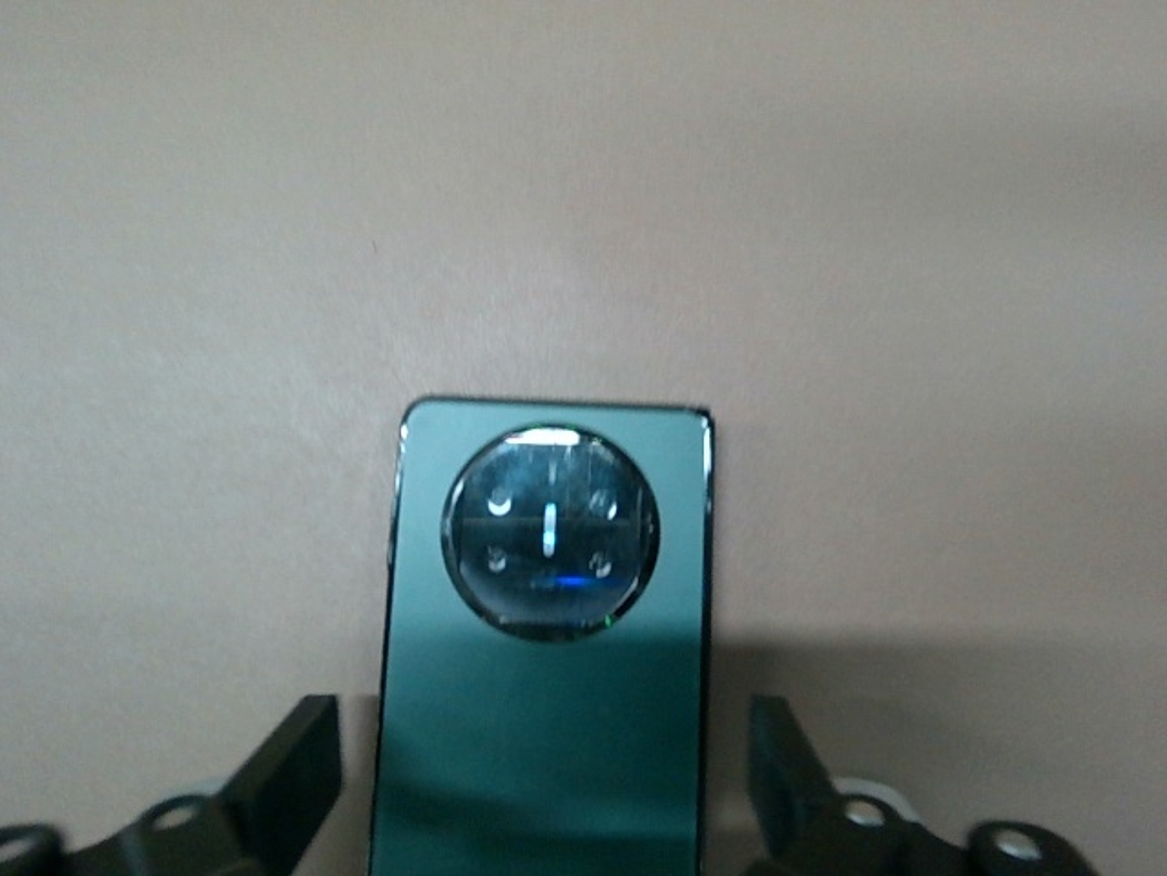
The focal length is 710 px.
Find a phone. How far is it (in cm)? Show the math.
Position in the image: (540, 743)
Edges: (387, 635), (708, 647)
Size in the image = sqrt((708 - 387)**2 + (647 - 635)**2) = 321 px
Physical size ~ 6.9 cm
Depth = focal length * physical size / size in the image = 710 * 6.9 / 321 = 15.3 cm
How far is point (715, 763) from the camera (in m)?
0.16
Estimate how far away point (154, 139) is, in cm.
18.0
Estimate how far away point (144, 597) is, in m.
0.17
